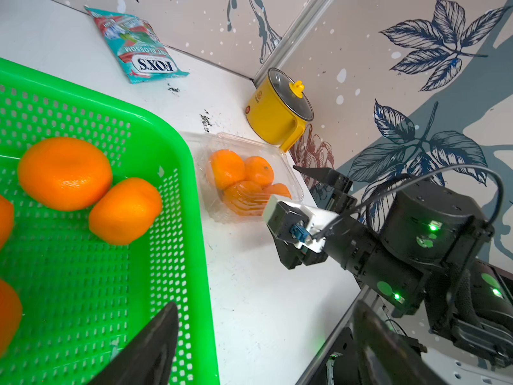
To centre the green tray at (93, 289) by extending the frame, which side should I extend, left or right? Left.
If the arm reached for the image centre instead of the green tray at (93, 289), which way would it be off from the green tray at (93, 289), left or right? Right.
